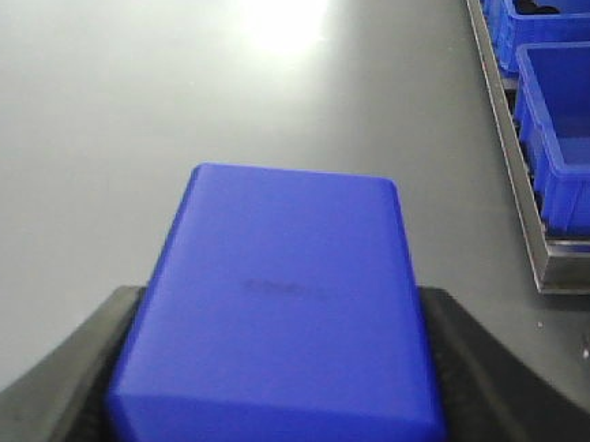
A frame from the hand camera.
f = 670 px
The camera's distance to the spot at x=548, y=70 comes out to 1311 mm.
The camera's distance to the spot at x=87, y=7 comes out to 1961 mm.
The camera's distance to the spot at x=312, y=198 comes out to 143 mm.
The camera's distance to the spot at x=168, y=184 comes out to 1498 mm.
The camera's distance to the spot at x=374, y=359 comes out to 96 mm.
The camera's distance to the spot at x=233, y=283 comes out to 116 mm.
